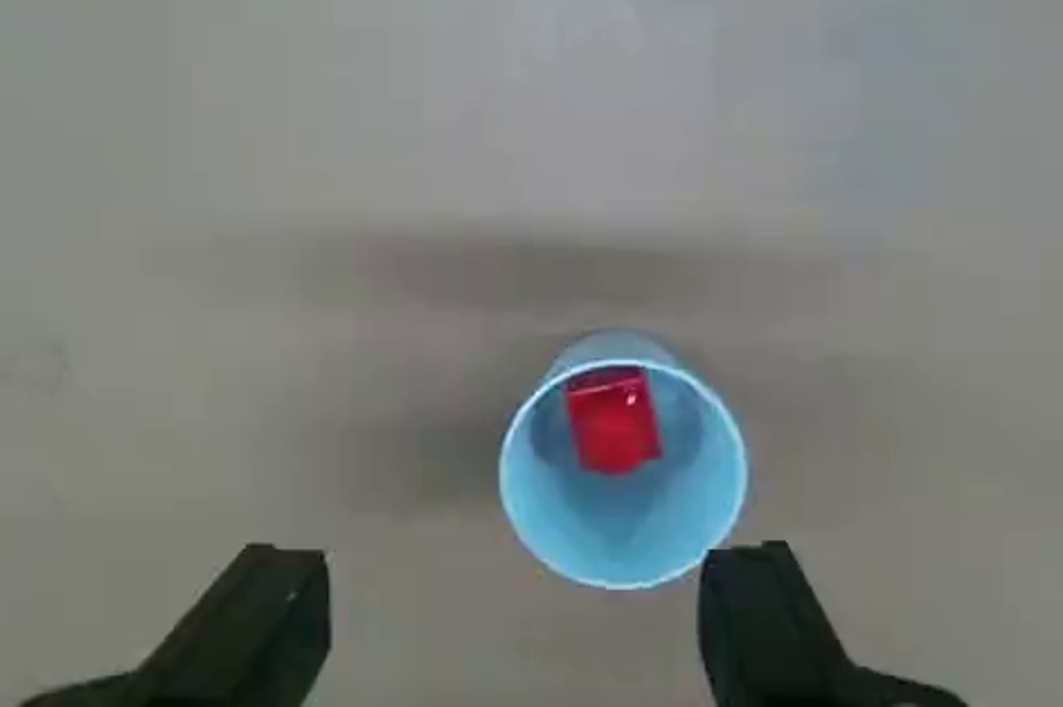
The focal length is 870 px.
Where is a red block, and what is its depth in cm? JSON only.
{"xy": [611, 413], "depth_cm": 30.4}
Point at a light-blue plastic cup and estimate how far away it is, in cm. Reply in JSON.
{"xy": [618, 532], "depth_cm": 30.4}
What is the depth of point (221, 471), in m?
0.357
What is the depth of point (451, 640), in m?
0.371
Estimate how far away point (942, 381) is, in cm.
35.2
